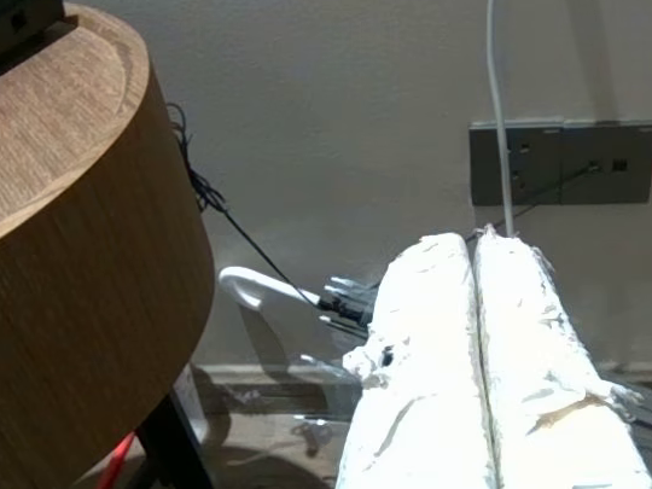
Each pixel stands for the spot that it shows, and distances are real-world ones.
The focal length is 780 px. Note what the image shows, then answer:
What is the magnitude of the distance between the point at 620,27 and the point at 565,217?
205 millimetres

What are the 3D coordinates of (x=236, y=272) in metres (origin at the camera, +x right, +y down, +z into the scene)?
(-0.097, 0.033, 0.872)

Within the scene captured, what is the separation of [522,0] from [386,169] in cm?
20.9

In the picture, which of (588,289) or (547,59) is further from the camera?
(588,289)

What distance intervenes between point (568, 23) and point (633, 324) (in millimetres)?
376

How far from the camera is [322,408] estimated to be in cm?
101.2

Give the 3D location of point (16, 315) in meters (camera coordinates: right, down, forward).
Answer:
(-0.145, 0.035, 0.379)

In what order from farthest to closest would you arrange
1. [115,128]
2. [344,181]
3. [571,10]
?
[344,181]
[571,10]
[115,128]

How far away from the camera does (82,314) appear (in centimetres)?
41.0

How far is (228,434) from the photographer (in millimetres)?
1012

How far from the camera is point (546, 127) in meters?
0.716

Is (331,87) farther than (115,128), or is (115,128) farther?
(331,87)

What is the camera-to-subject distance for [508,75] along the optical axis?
0.691 m

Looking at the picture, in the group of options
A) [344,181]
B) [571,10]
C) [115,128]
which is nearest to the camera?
[115,128]

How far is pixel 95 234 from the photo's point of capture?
40.9 centimetres

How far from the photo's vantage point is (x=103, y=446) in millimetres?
444

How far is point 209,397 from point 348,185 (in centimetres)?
39.2

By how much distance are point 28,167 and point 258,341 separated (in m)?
0.568

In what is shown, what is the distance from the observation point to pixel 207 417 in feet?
3.391

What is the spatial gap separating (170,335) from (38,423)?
0.096 metres

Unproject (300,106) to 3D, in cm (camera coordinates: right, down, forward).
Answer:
(-2.2, -12.7, 74.6)

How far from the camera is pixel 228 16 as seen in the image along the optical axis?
2.291 ft

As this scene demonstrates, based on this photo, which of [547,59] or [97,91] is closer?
[97,91]
